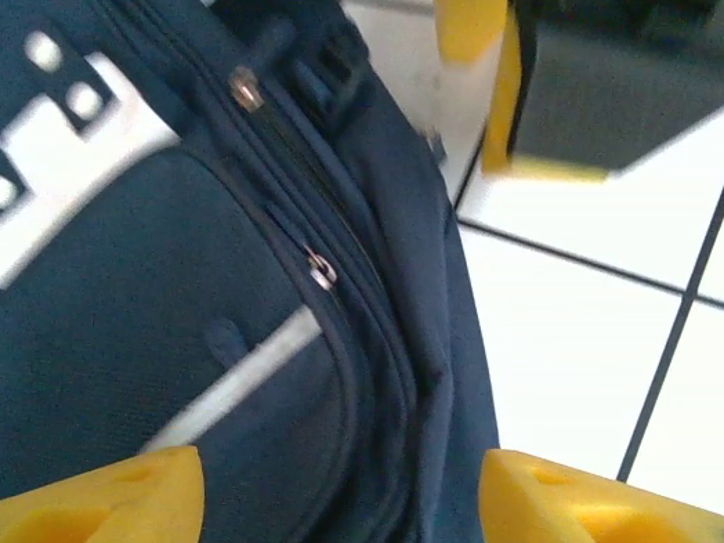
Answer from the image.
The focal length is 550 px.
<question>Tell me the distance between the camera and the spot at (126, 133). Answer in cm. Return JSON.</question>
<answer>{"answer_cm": 22.5}</answer>
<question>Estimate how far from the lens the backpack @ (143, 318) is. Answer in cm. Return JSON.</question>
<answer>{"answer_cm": 21.3}</answer>
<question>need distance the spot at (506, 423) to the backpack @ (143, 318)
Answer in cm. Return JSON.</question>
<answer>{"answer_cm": 15.4}</answer>
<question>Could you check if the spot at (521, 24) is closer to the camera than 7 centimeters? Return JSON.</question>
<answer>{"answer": false}</answer>
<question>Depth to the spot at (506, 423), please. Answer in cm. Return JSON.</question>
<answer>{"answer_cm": 22.8}</answer>
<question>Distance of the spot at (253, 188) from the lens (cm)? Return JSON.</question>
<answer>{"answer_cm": 20.8}</answer>
